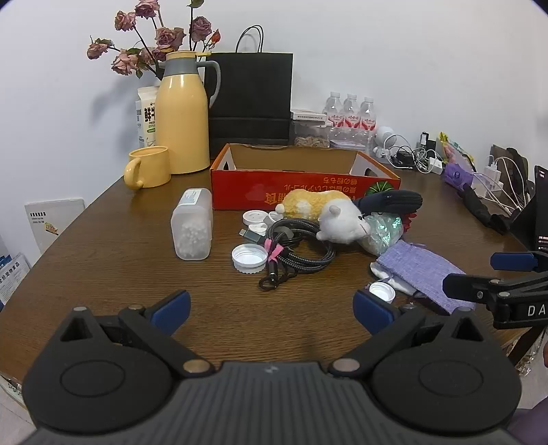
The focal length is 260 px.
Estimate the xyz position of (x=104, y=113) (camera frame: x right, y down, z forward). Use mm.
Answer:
(-599, -413, 704)

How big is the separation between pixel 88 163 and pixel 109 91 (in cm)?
28.7

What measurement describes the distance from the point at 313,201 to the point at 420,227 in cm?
22.0

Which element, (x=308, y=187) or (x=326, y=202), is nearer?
(x=326, y=202)

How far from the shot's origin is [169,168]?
1.788 feet

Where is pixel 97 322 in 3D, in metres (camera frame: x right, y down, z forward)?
(-0.065, 0.035, 0.073)

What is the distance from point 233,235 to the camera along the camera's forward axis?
35.8 centimetres

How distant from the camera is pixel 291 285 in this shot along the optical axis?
275mm

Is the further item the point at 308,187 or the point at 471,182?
the point at 471,182

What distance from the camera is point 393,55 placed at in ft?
2.30

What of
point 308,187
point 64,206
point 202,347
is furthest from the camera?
point 64,206

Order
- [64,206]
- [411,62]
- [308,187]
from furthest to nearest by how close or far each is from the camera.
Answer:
[64,206]
[411,62]
[308,187]

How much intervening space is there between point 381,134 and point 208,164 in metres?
0.60

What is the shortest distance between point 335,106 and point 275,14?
1.258 ft

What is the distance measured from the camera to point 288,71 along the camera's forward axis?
0.62 meters

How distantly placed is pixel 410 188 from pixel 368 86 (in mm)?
432

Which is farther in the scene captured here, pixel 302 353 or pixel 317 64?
pixel 317 64

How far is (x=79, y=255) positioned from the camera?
29.1cm

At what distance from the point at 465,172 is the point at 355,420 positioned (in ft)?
2.73

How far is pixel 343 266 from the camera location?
304 millimetres

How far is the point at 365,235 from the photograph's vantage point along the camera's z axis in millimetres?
297

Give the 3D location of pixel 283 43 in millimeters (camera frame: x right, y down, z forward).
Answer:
(36, -602, 676)

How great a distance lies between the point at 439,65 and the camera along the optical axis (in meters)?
0.71
